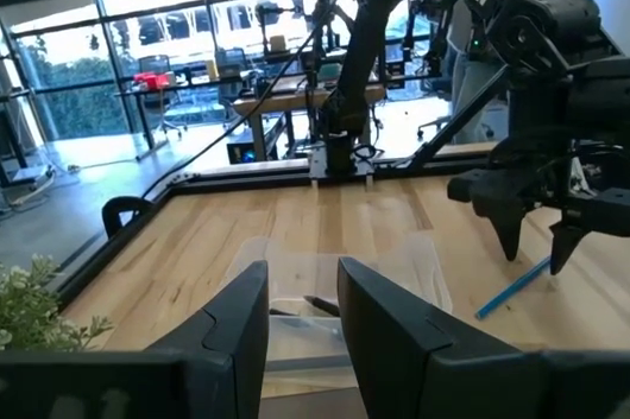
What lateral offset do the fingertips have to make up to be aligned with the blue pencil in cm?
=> From here, 30.0 centimeters right.
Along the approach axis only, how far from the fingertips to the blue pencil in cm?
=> About 29.3 centimeters.
